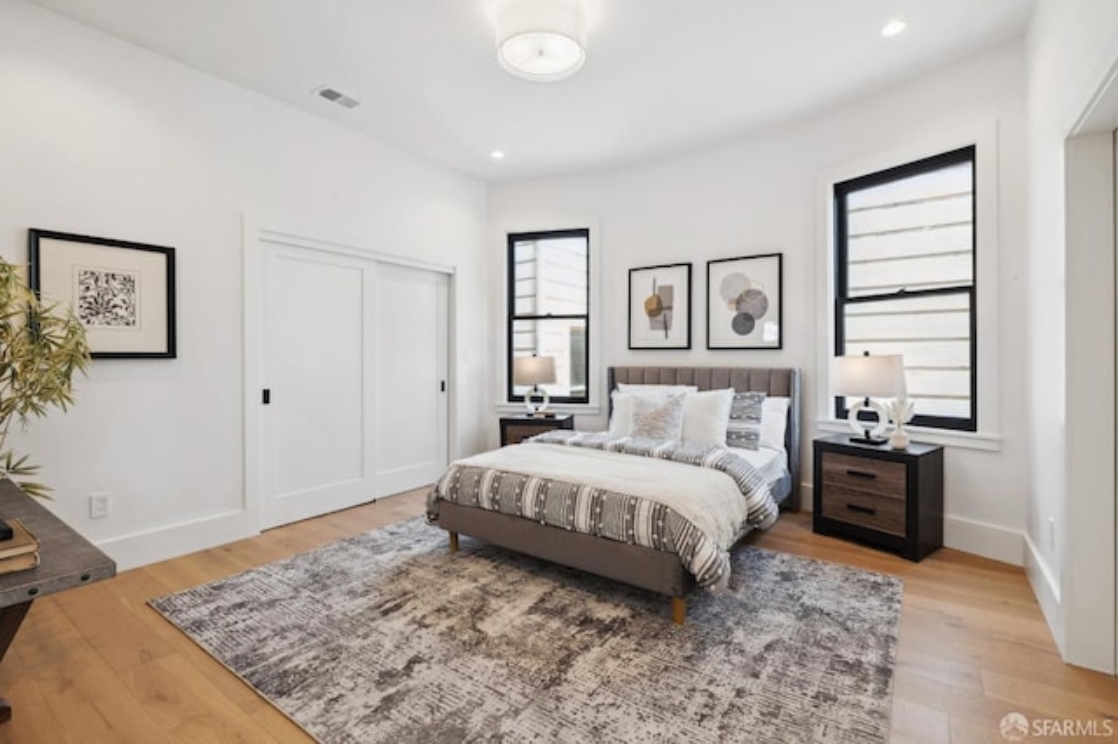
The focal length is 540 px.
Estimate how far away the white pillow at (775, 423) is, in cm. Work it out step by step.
Endpoints: (777, 396), (771, 448)
Real size ~ 38.7 cm
Size in the image = sqrt((777 - 771)**2 + (448 - 396)**2) = 52 px
Depth = focal length * real size / size in the image = 540 * 38.7 / 52 = 401.9 cm
